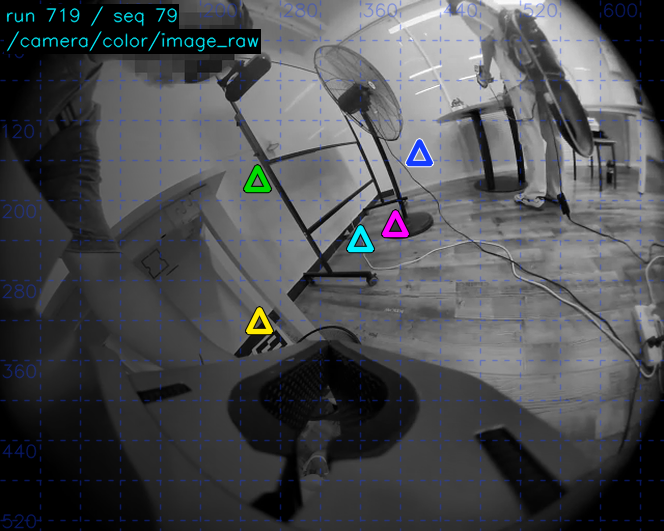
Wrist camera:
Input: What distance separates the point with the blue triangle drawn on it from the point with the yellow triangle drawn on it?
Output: 2.58 meters
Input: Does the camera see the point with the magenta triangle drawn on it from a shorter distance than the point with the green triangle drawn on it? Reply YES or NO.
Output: NO
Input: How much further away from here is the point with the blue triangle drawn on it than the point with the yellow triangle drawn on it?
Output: 0.79 meters
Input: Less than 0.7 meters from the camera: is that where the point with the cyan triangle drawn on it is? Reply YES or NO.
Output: NO
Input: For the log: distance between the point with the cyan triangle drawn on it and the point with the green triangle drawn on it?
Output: 1.00 meters
